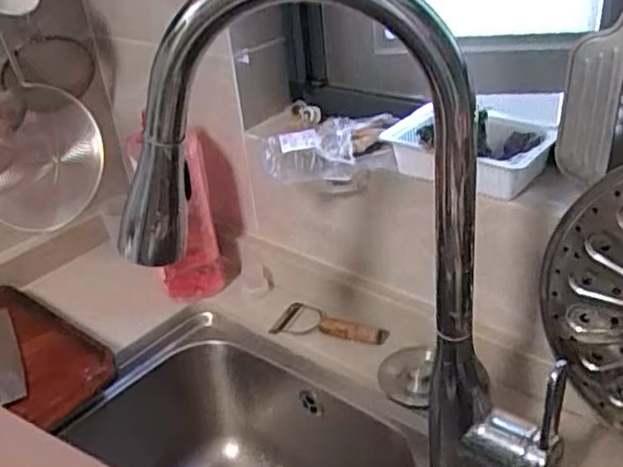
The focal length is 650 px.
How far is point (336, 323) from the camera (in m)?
0.747
